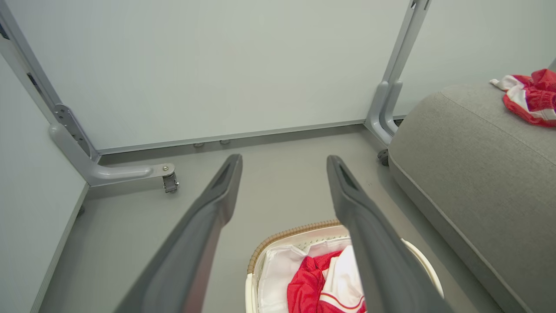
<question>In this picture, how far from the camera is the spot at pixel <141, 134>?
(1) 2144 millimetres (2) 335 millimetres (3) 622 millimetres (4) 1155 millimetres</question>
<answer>(3)</answer>
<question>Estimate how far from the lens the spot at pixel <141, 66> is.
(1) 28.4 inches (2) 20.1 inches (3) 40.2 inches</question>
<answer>(2)</answer>
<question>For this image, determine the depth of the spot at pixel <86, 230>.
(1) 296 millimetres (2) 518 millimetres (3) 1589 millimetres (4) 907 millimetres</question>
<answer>(2)</answer>
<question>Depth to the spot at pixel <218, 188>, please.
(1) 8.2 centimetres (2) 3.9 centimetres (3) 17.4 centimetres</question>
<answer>(1)</answer>
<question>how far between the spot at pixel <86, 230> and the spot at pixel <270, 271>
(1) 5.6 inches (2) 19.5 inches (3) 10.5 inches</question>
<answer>(2)</answer>
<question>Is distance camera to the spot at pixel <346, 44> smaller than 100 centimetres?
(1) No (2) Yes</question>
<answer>(2)</answer>
